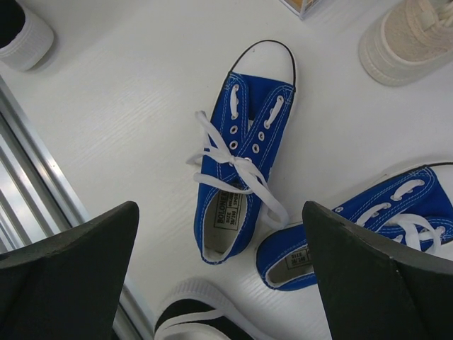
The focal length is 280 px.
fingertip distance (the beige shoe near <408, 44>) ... 26.5 centimetres
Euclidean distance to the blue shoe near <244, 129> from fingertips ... 15.1 centimetres
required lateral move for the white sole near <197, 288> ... Left
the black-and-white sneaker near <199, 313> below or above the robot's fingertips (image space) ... Below
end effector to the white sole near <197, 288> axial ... 1.7 centimetres
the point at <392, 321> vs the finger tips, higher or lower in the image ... Lower
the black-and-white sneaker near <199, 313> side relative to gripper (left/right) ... Left
